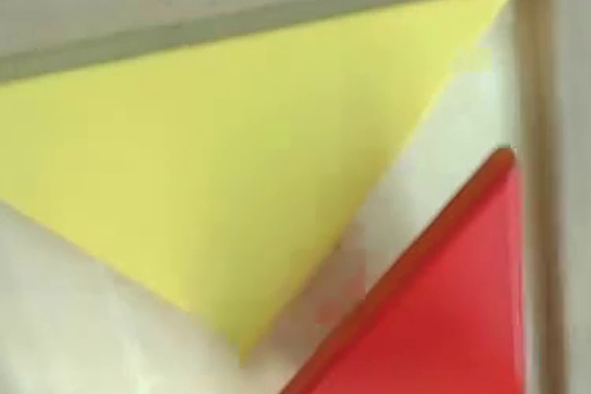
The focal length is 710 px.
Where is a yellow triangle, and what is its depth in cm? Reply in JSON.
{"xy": [207, 166], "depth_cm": 10.5}
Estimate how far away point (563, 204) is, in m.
0.11
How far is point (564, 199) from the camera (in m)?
0.11
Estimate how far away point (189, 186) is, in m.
0.11
